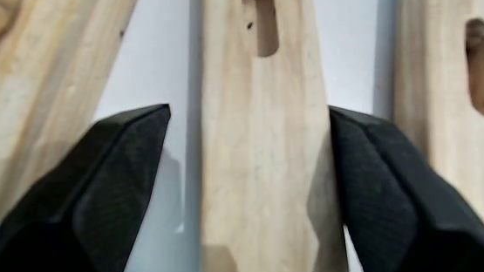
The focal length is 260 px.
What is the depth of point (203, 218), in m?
0.077
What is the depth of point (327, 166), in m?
0.082
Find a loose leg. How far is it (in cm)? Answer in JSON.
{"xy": [255, 230], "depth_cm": 7.6}
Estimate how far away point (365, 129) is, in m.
0.072
